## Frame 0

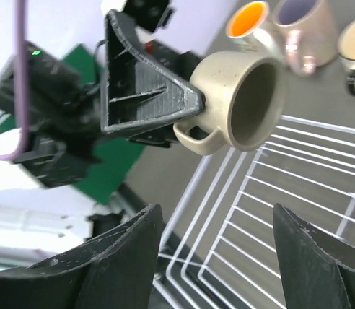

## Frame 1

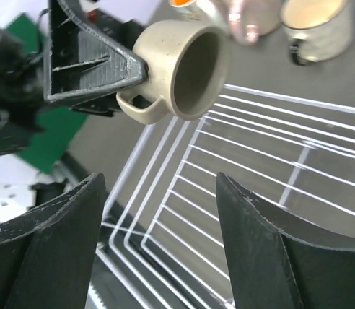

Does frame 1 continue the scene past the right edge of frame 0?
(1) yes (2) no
(1) yes
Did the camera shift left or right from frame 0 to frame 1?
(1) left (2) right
(2) right
